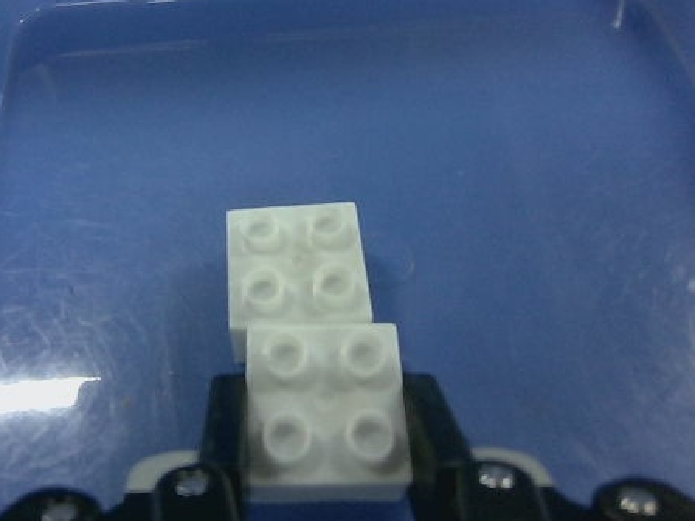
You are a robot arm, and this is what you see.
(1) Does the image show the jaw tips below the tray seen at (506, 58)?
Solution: yes
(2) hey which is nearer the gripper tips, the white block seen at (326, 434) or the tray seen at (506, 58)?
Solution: white block
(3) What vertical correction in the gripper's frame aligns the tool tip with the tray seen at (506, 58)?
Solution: up: 8.2 cm
